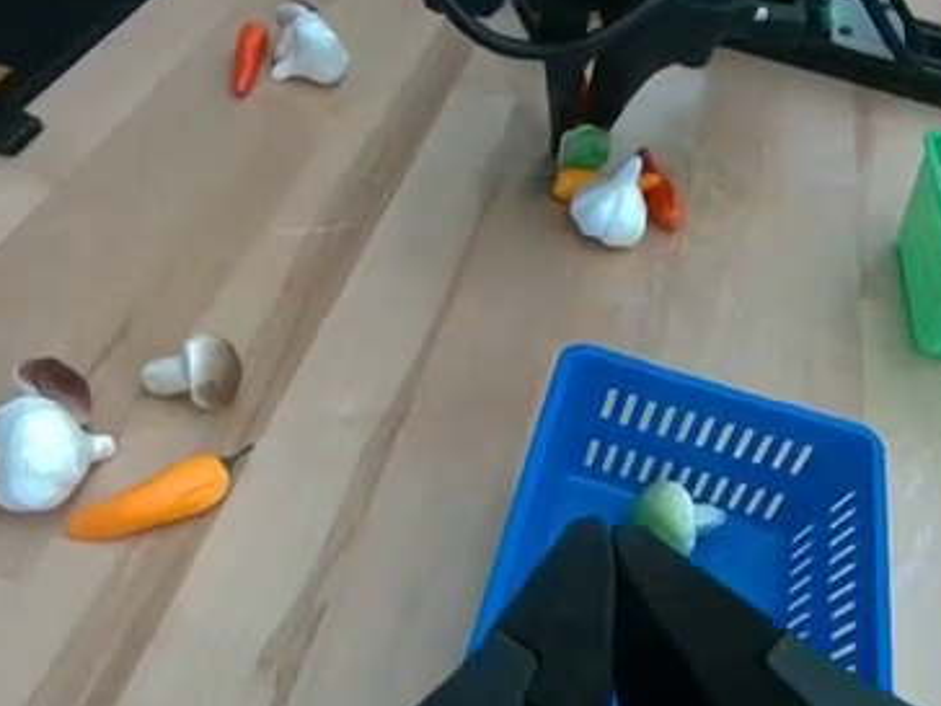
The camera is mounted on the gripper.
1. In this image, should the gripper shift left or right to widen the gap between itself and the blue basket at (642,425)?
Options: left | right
left
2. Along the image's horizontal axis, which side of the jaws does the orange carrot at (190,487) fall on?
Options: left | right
left
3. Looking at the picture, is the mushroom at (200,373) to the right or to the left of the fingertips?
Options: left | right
left
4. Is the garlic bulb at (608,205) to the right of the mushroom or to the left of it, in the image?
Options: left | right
right
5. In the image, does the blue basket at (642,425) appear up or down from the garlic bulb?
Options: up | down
down
